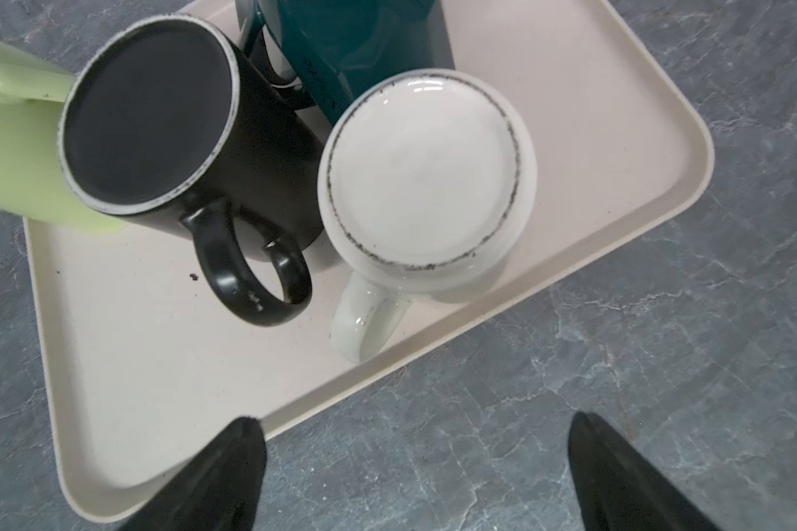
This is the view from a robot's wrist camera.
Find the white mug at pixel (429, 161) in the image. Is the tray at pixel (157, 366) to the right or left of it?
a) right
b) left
b
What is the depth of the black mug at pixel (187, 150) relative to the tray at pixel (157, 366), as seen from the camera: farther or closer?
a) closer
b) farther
a
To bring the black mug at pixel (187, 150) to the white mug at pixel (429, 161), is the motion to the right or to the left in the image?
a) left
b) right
b
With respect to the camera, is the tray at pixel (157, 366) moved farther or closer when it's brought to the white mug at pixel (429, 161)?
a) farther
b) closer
b
